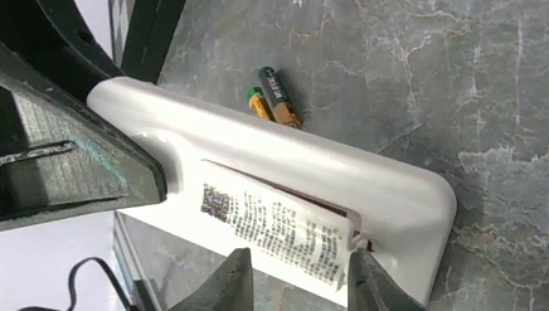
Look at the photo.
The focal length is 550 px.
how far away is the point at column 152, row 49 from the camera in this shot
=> 19.1 inches.
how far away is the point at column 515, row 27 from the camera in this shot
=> 5.4 inches.
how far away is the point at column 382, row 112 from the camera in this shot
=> 7.5 inches.
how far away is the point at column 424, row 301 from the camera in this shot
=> 6.1 inches.
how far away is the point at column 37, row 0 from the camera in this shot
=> 8.8 inches.
